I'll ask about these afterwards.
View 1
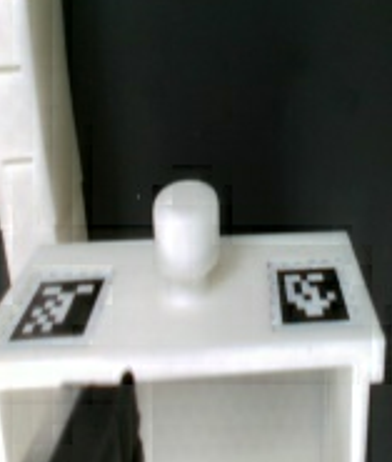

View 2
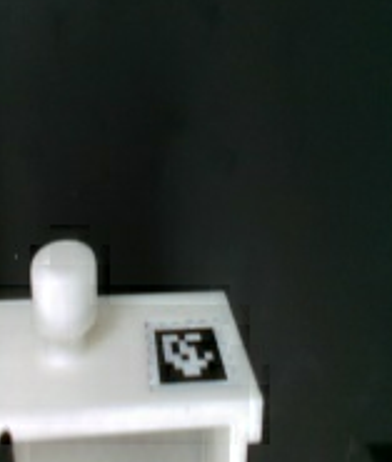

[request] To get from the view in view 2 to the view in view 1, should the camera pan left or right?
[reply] left
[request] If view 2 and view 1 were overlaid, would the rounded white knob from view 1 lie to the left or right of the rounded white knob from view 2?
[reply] right
